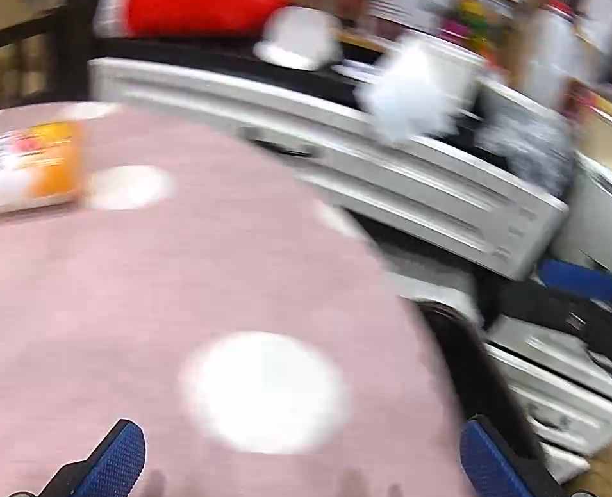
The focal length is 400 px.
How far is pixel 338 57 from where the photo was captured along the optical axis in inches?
22.68

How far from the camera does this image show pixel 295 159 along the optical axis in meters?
0.567

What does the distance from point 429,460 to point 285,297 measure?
0.392 feet

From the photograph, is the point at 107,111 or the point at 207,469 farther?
the point at 107,111

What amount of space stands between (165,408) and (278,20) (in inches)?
21.97

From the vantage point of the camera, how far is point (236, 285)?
0.741 ft

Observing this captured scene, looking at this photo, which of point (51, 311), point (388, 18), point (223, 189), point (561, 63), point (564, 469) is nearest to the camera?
point (51, 311)

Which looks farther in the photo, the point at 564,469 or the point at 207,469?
the point at 564,469

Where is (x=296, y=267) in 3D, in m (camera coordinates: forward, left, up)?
(0.248, 0.006, -0.012)

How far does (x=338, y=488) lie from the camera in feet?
0.471

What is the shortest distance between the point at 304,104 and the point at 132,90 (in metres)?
0.315

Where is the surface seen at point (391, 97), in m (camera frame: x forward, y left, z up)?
(0.464, -0.105, 0.194)

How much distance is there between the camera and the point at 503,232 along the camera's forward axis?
50.2 cm

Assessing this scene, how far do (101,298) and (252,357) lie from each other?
3.66 inches

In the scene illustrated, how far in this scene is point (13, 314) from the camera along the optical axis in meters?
0.176

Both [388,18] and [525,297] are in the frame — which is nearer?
[525,297]

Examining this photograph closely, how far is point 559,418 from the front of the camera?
622mm

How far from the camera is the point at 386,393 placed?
0.614 feet

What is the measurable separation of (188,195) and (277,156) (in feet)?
0.996

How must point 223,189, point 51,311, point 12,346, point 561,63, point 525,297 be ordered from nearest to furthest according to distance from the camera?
1. point 525,297
2. point 12,346
3. point 51,311
4. point 223,189
5. point 561,63

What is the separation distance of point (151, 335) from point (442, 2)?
2.179ft

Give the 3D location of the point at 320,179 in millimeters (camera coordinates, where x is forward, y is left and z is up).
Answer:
(572, -20, 101)

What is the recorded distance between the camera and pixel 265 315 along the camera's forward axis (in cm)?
21.2
